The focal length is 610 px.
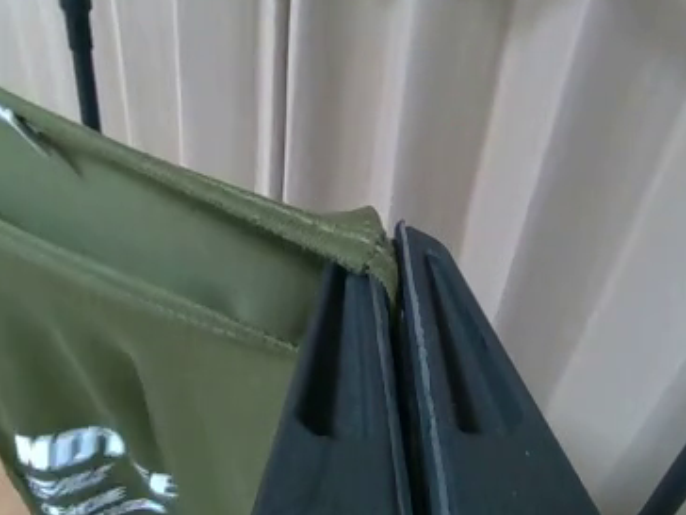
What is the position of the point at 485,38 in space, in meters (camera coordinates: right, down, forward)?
(0.146, -0.224, 0.637)

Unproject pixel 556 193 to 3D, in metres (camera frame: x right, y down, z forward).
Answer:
(0.245, -0.073, 0.705)

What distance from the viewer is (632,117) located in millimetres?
599

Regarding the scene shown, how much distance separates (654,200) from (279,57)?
1.582 feet

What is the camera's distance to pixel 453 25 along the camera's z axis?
628 millimetres

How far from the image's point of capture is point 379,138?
0.816 m

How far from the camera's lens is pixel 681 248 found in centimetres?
64.1

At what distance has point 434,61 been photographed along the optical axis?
67.2cm

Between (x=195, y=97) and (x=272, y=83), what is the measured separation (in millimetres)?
110

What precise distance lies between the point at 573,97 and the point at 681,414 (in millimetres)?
405

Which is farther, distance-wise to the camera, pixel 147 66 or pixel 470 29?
pixel 147 66

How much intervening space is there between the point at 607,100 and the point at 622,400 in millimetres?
388

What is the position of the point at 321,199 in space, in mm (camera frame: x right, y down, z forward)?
(-30, -81, 872)

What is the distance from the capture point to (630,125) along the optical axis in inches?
23.75

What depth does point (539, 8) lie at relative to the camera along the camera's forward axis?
0.624m

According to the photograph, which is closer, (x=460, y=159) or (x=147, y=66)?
(x=460, y=159)

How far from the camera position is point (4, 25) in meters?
1.075

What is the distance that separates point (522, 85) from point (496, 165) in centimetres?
9.9

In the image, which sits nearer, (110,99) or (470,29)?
(470,29)

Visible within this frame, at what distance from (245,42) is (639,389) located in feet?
2.193

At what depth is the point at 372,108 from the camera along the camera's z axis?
2.610 ft
